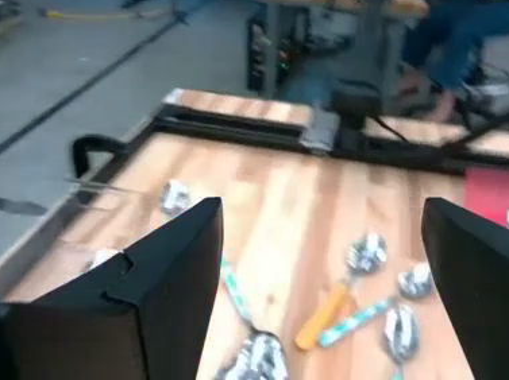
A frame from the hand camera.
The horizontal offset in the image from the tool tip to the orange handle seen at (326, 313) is 37 mm right.
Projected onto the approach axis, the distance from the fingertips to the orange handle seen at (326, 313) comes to 307 mm.
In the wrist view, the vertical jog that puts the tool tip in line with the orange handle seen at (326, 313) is 301 mm down.
